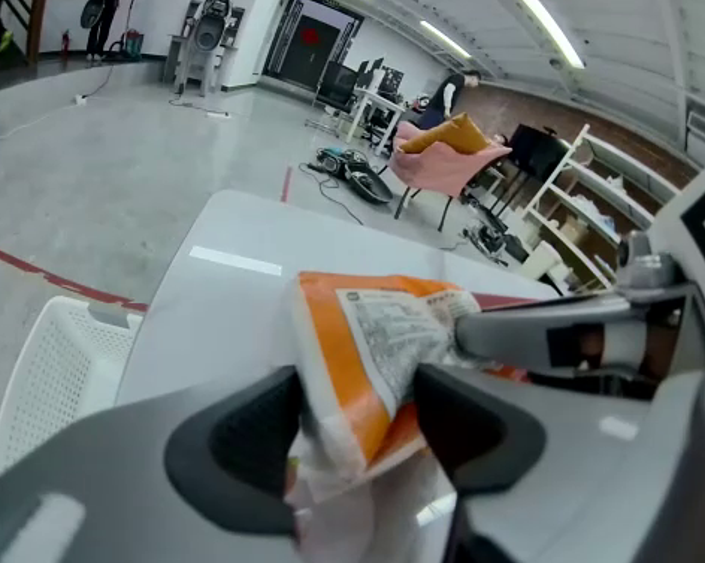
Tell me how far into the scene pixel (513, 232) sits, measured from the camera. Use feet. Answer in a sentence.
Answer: Relative to the camera, pixel (513, 232) sits at a depth of 9.3 ft.
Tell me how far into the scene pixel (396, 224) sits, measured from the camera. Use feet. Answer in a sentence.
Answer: Relative to the camera, pixel (396, 224) sits at a depth of 4.9 ft.
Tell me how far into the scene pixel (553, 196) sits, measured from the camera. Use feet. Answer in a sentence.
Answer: Relative to the camera, pixel (553, 196) sits at a depth of 8.4 ft.
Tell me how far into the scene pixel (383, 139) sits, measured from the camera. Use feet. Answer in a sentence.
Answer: Relative to the camera, pixel (383, 139) sits at a depth of 8.9 ft.
